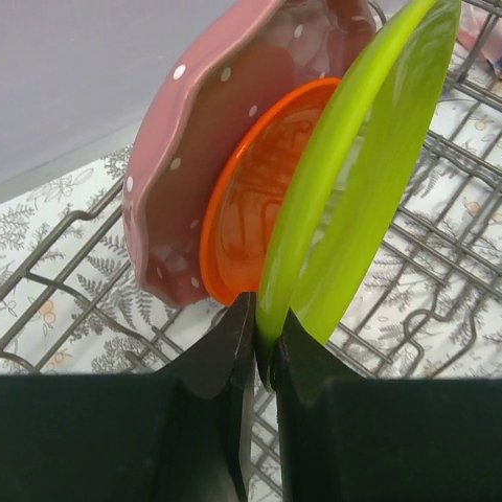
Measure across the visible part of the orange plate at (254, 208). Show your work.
True size: about 11.6 cm
Edge pixels: (213, 297), (294, 89)
Size in pixels = sqrt((294 - 213)^2 + (297 - 89)^2) = 223 px
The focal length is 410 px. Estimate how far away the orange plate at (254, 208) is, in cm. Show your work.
Depth = focal length * true size / size in pixels = 410 * 11.6 / 223 = 21.3 cm
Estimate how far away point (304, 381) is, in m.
0.073
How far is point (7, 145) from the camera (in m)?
0.348
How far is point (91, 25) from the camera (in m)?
0.290
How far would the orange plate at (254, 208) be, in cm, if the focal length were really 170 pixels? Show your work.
Depth = focal length * true size / size in pixels = 170 * 11.6 / 223 = 8.8 cm
